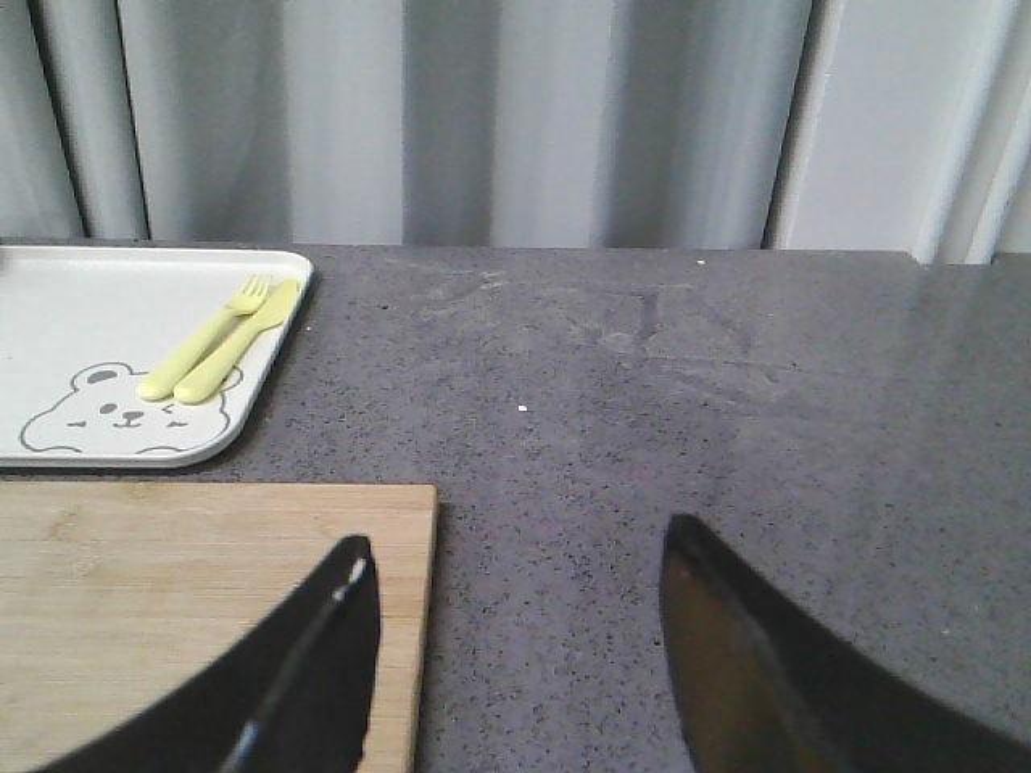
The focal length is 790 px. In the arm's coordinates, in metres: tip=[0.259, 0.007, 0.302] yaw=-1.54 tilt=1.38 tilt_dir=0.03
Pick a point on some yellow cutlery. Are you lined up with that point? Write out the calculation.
Yellow cutlery: pixel (210, 374)
Spot straight below the gripper: below the image
Gap right in the image ≈ -0.194 m
Gap up in the image ≈ 0.338 m
Image right, in the arm's axes = (cos(yaw), sin(yaw)) = (cos(-1.54), sin(-1.54)) = (0.031, -1.000)
Image up, in the arm's axes = (-sin(yaw), cos(yaw)) = (1.000, 0.031)
Move = gap right × image right + gap up × image up = -0.194 × (0.031, -1.000) + 0.338 × (1.000, 0.031) = (0.332, 0.204) m
Goal = tip + move = (0.259, 0.007) + (0.332, 0.204) = (0.591, 0.211) m
Length of the move = √(0.332² + 0.204²) = 0.390 m
Lined up (within 0.02 m)? 0.390 ≥ 0.02, so no
